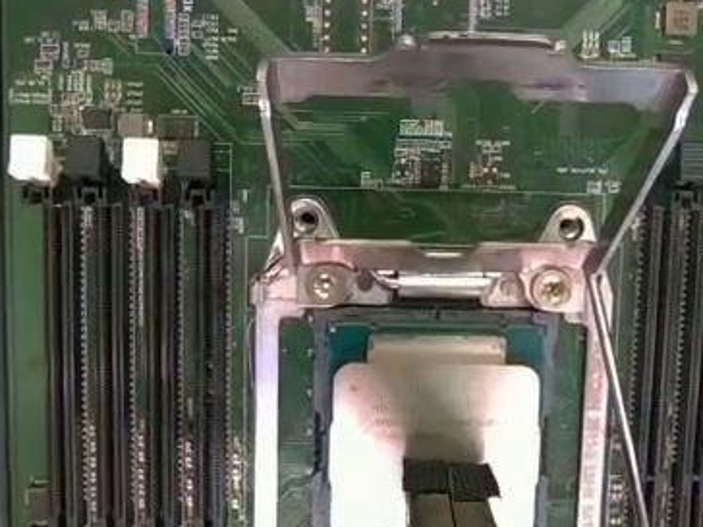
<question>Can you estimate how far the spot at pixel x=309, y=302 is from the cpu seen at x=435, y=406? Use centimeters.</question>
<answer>3</answer>
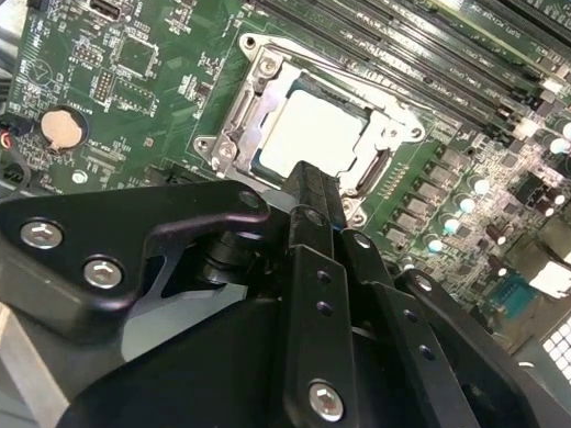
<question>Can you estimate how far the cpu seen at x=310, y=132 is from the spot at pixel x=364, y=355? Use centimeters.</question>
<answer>15</answer>
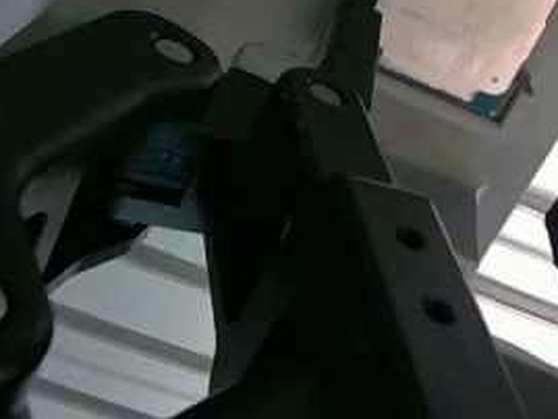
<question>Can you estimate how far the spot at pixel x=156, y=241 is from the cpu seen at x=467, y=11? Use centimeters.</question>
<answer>14</answer>
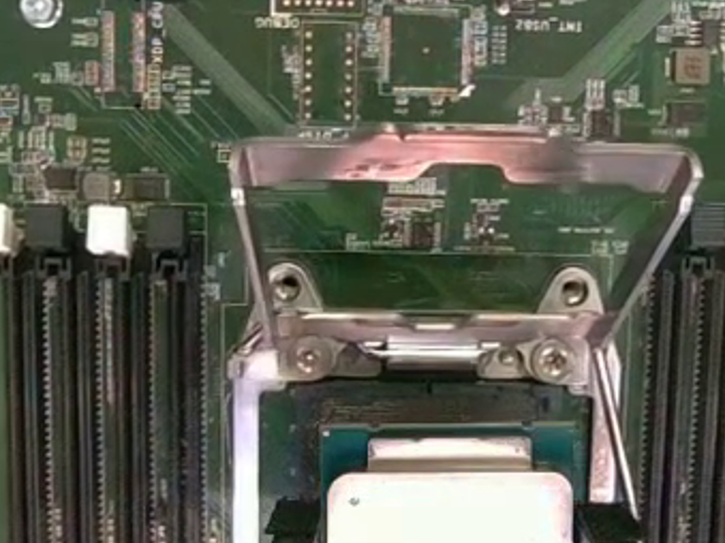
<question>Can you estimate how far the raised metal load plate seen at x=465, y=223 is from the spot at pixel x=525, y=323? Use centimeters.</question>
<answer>2</answer>
